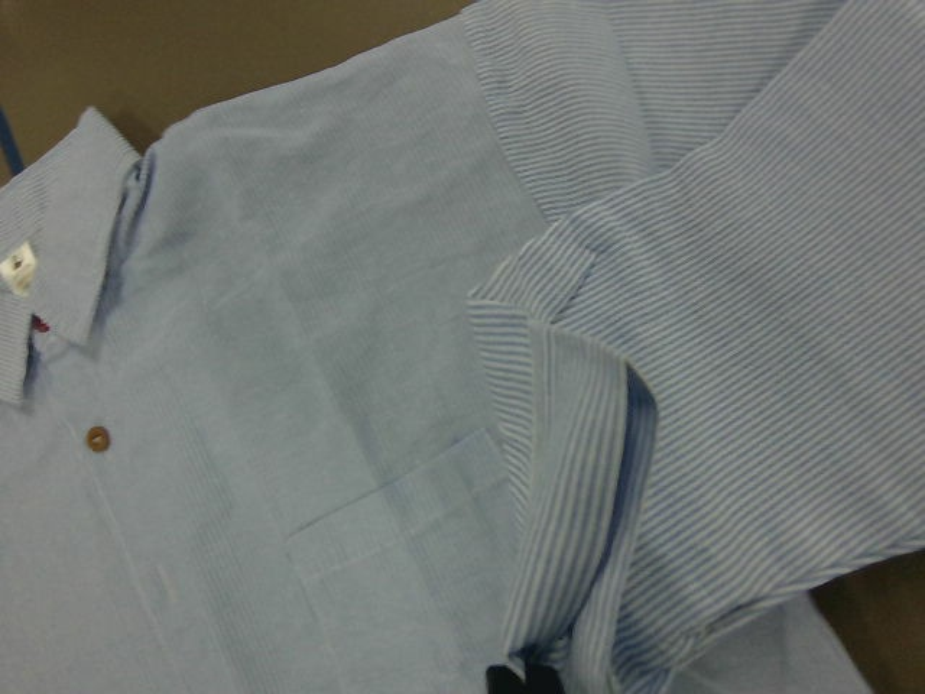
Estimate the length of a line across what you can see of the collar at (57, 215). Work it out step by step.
Real span: about 15.8 cm
Edge pixels: (5, 401), (87, 110)
Apparent span = sqrt((87 - 5)^2 + (401 - 110)^2) = 302 px
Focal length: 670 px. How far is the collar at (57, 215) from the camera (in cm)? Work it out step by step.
Distance from the camera = focal length * real span / apparent span = 670 * 15.8 / 302 = 35.1 cm
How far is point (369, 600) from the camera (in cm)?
28.7
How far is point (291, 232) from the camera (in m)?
0.313
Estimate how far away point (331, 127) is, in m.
0.311
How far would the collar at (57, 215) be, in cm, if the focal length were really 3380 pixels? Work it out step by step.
Distance from the camera = focal length * real span / apparent span = 3380 * 15.8 / 302 = 176.8 cm
